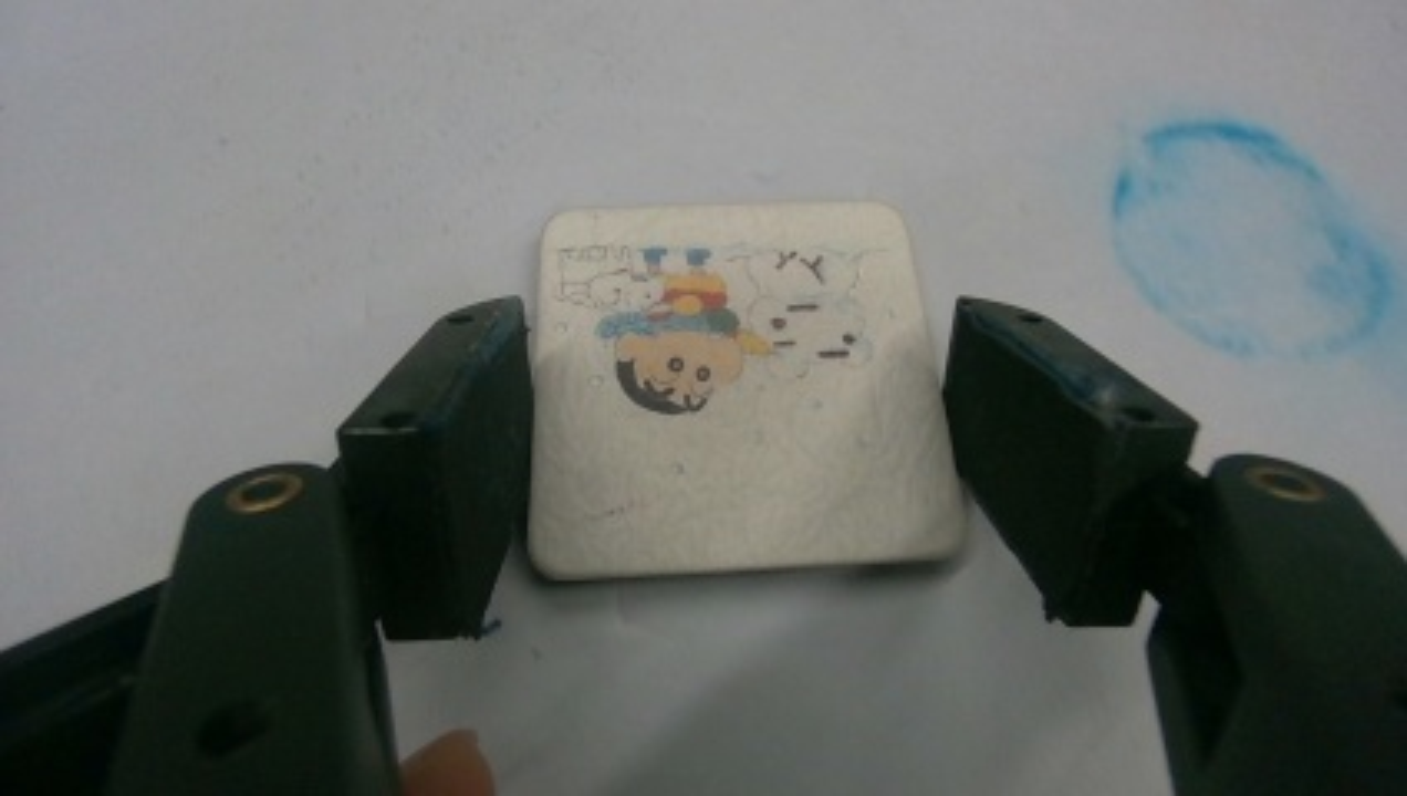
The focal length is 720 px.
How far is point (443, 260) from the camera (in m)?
0.117
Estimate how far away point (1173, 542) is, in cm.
6.8
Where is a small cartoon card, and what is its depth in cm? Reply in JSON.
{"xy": [741, 436], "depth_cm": 10.0}
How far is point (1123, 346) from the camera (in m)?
0.114
